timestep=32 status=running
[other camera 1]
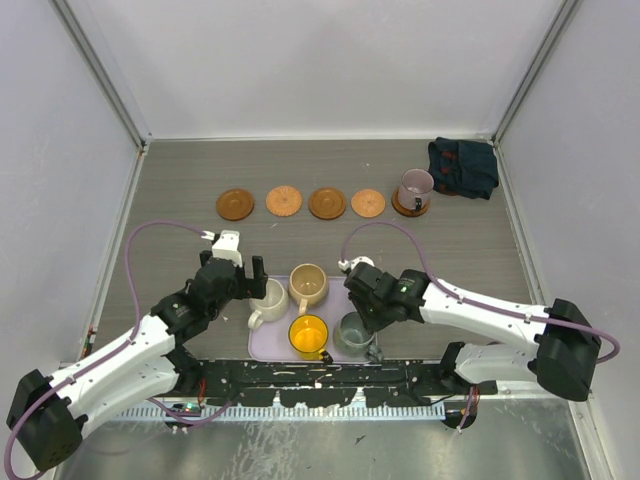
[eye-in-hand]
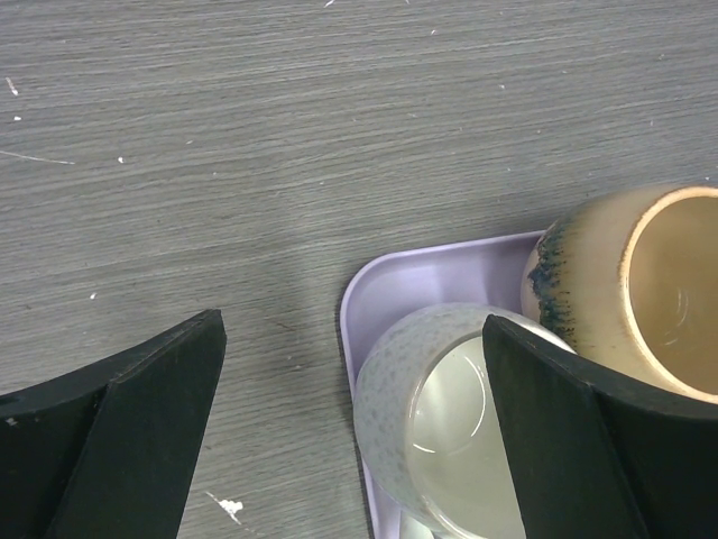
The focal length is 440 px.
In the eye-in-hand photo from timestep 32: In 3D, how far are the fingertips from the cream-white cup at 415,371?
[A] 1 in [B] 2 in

A

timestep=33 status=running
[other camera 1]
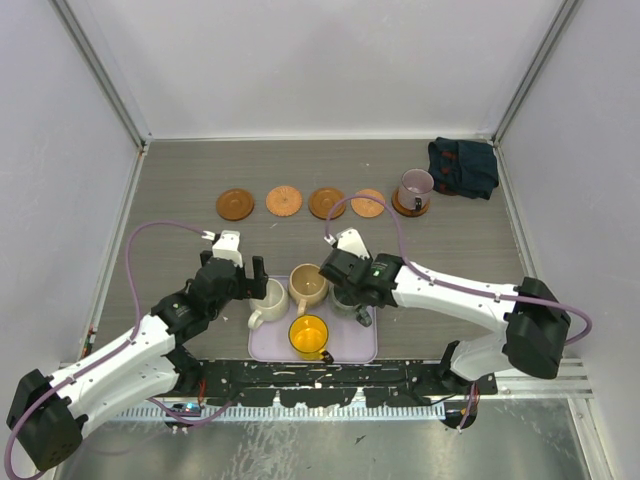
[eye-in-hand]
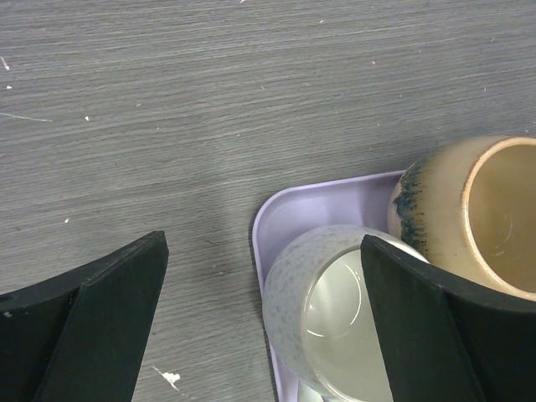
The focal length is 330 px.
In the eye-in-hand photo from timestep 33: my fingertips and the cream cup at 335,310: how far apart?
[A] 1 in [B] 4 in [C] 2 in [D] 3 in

B

